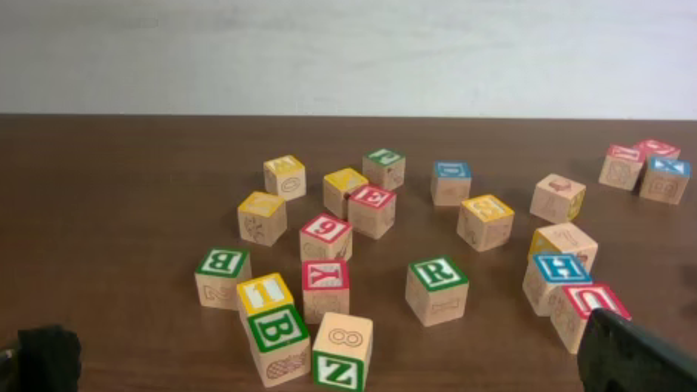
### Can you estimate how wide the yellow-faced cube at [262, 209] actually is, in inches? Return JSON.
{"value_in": 1.5}

